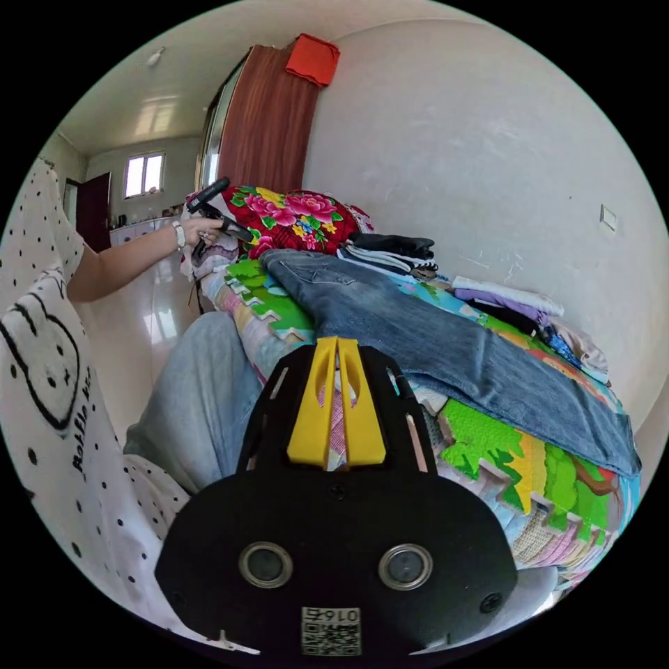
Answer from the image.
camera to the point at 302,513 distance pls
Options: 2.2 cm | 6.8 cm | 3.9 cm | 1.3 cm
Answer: 3.9 cm
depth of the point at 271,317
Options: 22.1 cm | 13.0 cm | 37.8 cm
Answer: 37.8 cm
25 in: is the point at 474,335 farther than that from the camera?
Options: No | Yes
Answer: No
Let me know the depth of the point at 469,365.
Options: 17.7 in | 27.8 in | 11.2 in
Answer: 11.2 in
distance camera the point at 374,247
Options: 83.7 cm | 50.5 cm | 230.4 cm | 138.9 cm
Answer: 83.7 cm
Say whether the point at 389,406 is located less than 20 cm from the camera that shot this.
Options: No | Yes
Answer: Yes
